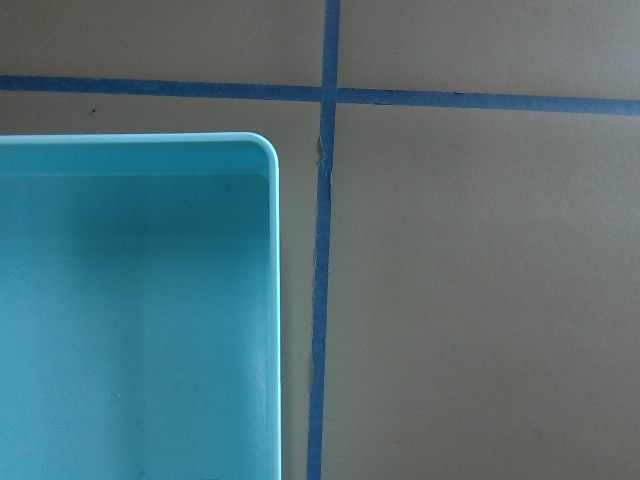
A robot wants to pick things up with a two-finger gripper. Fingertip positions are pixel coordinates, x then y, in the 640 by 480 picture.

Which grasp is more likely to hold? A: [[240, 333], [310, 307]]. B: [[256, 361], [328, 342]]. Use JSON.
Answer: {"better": "A", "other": "off_balance"}

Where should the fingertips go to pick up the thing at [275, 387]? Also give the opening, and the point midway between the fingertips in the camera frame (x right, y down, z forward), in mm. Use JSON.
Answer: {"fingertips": [[255, 304], [296, 304]], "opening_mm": 28, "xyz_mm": [-32, 46, 322]}

